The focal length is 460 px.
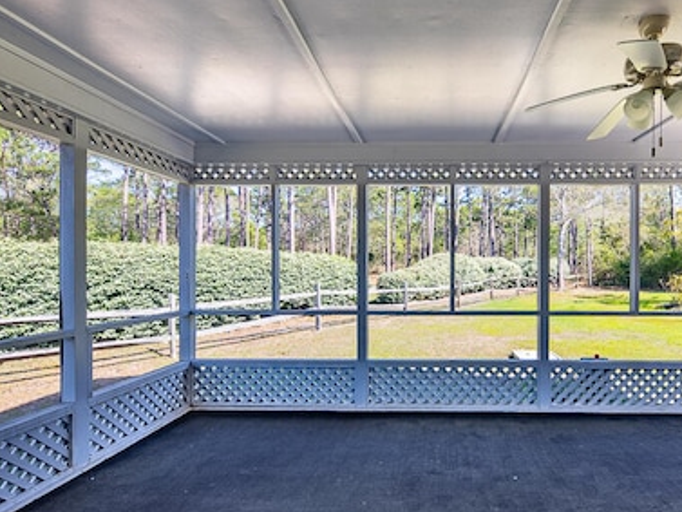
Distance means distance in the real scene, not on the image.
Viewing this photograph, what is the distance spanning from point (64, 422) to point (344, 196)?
468 inches

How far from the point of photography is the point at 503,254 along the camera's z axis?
8755 mm

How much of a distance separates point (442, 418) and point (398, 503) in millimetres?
1798

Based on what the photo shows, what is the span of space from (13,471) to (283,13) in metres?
3.38

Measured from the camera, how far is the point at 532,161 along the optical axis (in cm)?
473

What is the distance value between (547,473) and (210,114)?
13.7 ft

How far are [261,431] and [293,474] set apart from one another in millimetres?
1133

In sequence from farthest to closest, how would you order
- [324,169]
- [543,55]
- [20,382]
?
[20,382] > [324,169] > [543,55]

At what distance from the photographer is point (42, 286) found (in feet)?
24.0

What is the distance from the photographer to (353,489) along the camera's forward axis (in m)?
3.28

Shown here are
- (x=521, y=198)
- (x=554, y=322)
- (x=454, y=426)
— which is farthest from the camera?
(x=554, y=322)

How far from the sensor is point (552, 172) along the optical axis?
4722mm

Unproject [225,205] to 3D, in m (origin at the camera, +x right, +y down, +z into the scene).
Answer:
(-3.67, -1.70, 16.72)

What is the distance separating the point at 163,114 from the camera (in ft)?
15.0

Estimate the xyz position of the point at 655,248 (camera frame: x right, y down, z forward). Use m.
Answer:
(5.87, -0.14, 7.47)

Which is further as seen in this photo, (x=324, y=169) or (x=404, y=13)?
(x=324, y=169)

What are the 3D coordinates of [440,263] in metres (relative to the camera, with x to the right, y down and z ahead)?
(2.64, 0.19, 11.37)

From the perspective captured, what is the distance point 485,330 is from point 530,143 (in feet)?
20.3

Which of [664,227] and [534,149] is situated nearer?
[534,149]

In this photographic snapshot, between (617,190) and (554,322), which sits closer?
(617,190)

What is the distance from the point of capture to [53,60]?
345cm

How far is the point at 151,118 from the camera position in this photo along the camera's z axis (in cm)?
471

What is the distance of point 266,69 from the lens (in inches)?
129
